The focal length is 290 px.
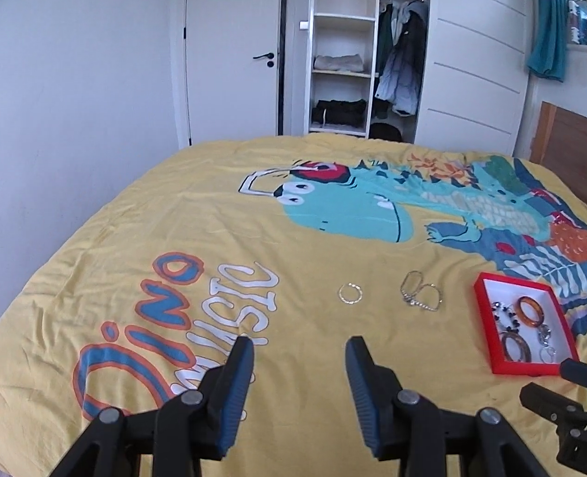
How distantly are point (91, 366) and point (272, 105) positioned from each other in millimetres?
1993

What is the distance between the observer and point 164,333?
37.0 cm

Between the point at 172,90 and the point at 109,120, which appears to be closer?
the point at 109,120

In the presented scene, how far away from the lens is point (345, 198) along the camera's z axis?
0.756 m

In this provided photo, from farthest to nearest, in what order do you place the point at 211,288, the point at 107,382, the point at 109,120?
the point at 109,120, the point at 211,288, the point at 107,382

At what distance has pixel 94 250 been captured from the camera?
55.4 centimetres

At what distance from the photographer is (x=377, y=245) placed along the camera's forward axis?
574mm

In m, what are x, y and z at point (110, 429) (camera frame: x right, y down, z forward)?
(-0.053, 0.052, 0.054)

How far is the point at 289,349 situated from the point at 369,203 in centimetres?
48.9

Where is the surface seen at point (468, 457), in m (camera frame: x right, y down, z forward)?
(0.052, 0.063, 0.053)

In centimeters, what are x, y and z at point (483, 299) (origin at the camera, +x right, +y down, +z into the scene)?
(34.1, 10.1, 41.9)

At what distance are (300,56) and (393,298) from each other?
75.38 inches

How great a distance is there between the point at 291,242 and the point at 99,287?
0.402m

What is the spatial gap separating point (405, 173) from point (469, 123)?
3.093 ft

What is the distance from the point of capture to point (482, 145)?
1.445 m

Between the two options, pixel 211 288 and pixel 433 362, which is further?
pixel 211 288

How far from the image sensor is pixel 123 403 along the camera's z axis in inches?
10.58

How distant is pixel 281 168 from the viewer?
947 millimetres

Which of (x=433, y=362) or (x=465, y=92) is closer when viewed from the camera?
(x=433, y=362)

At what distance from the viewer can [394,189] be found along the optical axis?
0.821 m

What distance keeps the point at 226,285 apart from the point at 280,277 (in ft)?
0.312

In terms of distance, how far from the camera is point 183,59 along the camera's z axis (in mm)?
1891

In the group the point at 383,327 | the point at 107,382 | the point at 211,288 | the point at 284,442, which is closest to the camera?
the point at 284,442
